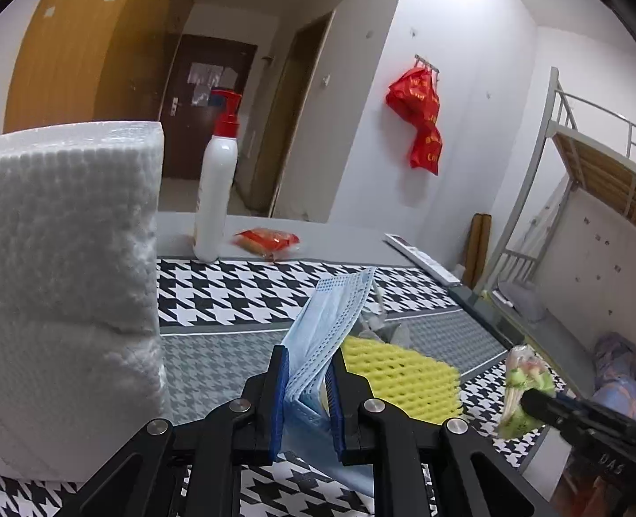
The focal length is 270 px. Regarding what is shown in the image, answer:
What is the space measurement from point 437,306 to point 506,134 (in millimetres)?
2263

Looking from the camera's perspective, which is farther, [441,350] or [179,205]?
[179,205]

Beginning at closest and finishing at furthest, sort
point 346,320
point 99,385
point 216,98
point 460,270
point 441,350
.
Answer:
1. point 99,385
2. point 346,320
3. point 441,350
4. point 460,270
5. point 216,98

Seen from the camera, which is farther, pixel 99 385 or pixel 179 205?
pixel 179 205

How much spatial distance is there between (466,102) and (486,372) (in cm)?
184.3

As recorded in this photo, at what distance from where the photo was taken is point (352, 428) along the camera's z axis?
6.8 cm

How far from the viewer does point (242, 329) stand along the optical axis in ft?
0.766

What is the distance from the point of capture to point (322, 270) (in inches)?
15.03

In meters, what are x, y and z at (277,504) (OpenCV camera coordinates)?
(-0.021, 0.138, 0.106)

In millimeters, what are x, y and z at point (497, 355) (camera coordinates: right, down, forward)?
(262, 133, 313)

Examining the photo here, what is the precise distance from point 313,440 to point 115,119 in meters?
1.826

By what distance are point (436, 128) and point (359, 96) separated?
1.596ft

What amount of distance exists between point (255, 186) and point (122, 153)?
287.8 cm

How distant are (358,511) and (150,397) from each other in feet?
0.464

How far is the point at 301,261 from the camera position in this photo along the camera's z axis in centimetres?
38.3

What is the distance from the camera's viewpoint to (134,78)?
122.4cm

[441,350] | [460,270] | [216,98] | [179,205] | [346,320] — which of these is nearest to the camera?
[346,320]

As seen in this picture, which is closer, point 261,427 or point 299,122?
point 261,427

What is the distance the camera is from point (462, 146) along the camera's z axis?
62.66 inches

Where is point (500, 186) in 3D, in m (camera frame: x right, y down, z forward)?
(1.643, -0.683, 2.003)

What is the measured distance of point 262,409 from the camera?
7.4 centimetres

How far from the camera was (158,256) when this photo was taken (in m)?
0.292

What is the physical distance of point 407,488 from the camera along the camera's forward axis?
41 mm
